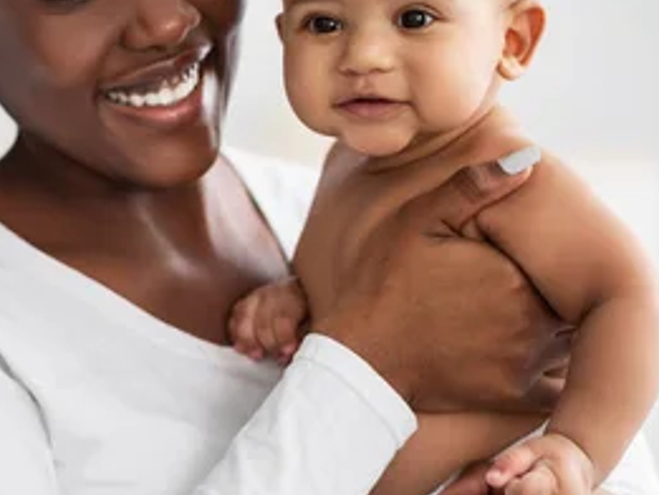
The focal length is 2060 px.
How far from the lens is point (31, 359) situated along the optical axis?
1.43m

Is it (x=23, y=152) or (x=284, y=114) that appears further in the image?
(x=284, y=114)

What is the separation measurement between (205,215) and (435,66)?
12.1 inches

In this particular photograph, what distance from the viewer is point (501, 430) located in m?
1.44

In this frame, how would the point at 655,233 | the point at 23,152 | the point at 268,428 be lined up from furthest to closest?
the point at 655,233, the point at 23,152, the point at 268,428

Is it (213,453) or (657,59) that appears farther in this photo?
(657,59)

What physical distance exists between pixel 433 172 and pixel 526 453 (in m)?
0.26

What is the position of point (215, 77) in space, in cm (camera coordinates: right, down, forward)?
(-8, -12, 150)

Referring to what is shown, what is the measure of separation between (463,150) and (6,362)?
1.14 feet

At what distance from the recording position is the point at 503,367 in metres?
1.42

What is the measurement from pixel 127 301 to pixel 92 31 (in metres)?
0.20

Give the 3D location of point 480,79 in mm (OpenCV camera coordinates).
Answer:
(104, -115, 1402)

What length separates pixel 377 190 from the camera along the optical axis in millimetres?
1473

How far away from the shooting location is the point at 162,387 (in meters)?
1.46

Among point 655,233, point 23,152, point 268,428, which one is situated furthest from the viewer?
point 655,233

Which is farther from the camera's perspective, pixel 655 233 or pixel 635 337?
pixel 655 233

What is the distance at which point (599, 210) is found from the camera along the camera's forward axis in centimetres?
140

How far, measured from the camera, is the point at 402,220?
1.43 meters

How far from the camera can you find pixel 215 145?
1504 mm

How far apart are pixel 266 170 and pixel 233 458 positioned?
467 millimetres

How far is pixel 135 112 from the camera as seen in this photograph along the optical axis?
4.79 ft

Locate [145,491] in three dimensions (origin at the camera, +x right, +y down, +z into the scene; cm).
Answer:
(-13, 17, 143)

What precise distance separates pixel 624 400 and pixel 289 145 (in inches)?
78.5
